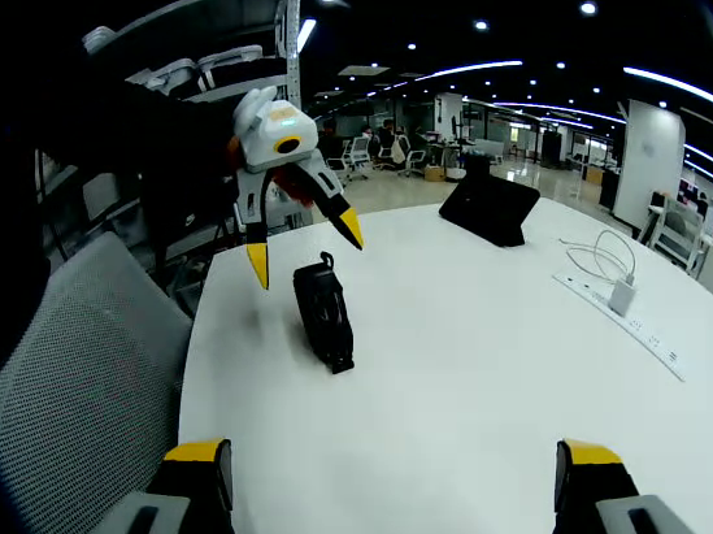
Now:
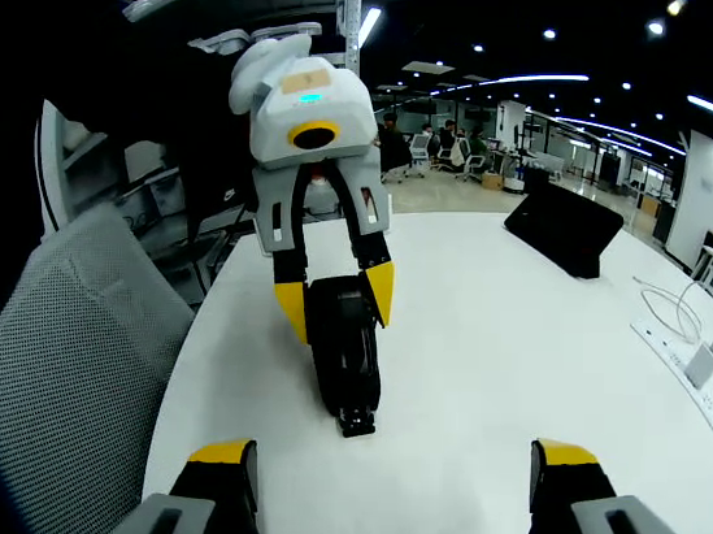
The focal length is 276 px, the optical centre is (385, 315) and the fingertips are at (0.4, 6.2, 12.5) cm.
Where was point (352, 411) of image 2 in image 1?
[336, 353]
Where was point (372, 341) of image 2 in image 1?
[342, 304]
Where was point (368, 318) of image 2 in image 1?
[337, 285]
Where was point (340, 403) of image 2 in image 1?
[327, 349]
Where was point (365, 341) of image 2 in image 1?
[338, 302]
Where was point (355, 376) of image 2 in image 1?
[334, 326]
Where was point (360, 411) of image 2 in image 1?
[342, 355]
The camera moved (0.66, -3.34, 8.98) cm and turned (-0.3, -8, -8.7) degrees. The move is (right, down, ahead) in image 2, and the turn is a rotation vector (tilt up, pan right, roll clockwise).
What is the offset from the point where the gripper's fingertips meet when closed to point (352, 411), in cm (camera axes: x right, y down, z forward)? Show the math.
In image 1: (336, 353)
Lens distortion: small
With the camera's turn undone = (336, 353) rotated by (0.3, 8, 8.7) degrees = (370, 346)
Parallax in y = 346 - 411 = -65 px
Pixels from centre = 346 - 315 = 31 px
Depth = (focal length × move down - pixels from centre × move ahead) / parallax = (276 × (-3.34) - 31 × 8.98) / (-65) = (-921.84 - 278.38) / (-65) = -1200.22 / (-65) = 18.5 cm
Right of the camera ≈ -2.3 cm
Down from the camera ≈ 6.8 cm
Offset = (right, down, depth) - fingertips = (-2.3, 6.8, 18.5) - (0.4, 6.2, 12.5) = (-2.7, 0.6, 6.0) cm
If I closed now, would that point be between the fingertips? no
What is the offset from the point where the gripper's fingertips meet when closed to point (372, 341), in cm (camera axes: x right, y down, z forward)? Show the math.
In image 1: (342, 304)
Lens distortion: small
With the camera's turn undone = (342, 304) rotated by (0.3, 8, 8.7) degrees = (383, 299)
Parallax in y = 299 - 341 = -42 px
Pixels from centre = 299 - 315 = -16 px
Depth = (focal length × move down - pixels from centre × move ahead) / parallax = (276 × (-3.34) - (-16) × 8.98) / (-42) = (-921.84 - (-143.68)) / (-42) = -778.16 / (-42) = 18.5 cm
Right of the camera = (x - centre x) × depth / focal length = (372 - 385) × 18.5 / 276 = -0.9 cm
Down from the camera = (y - centre y) × depth / focal length = (341 - 315) × 18.5 / 276 = 1.7 cm
Offset = (right, down, depth) - fingertips = (-0.9, 1.7, 18.5) - (0.4, 6.2, 12.5) = (-1.3, -4.5, 6.0) cm
If I closed now, would that point be between the fingertips? no
